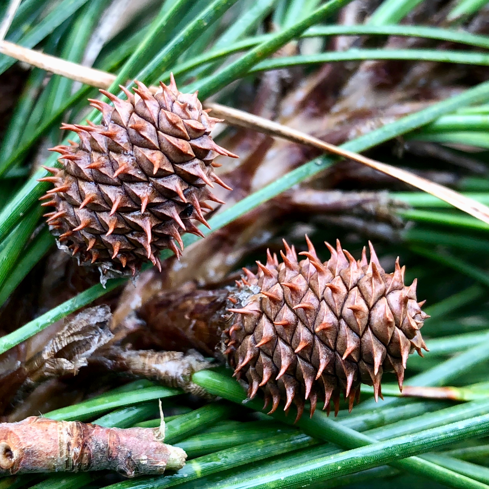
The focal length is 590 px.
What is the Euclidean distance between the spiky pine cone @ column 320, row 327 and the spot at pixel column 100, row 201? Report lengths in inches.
1.0 inches
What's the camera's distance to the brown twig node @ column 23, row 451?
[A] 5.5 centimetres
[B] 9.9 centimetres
[A]
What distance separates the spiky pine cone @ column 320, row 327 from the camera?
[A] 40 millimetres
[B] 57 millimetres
[B]
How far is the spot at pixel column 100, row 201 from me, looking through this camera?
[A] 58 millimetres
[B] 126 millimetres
[A]
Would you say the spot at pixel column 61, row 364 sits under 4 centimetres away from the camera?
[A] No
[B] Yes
[A]
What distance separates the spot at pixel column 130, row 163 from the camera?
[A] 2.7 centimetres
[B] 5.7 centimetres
[B]
